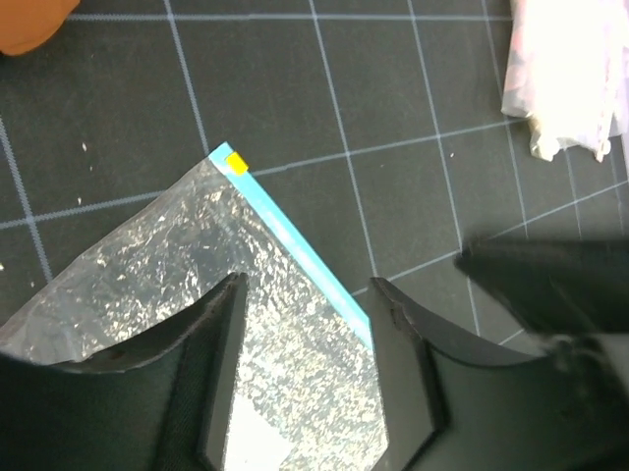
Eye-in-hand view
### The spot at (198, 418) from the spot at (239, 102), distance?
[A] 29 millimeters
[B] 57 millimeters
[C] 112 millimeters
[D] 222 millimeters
[D] 222 millimeters

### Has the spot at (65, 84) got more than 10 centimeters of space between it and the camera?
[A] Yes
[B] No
[A] Yes

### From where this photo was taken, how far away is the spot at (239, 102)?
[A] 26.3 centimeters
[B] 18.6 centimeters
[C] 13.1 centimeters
[A] 26.3 centimeters

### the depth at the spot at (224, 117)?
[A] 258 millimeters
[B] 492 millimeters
[A] 258 millimeters

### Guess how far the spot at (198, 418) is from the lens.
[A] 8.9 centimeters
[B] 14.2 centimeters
[A] 8.9 centimeters

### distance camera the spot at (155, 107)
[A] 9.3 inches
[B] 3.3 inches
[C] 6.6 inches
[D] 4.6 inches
[A] 9.3 inches

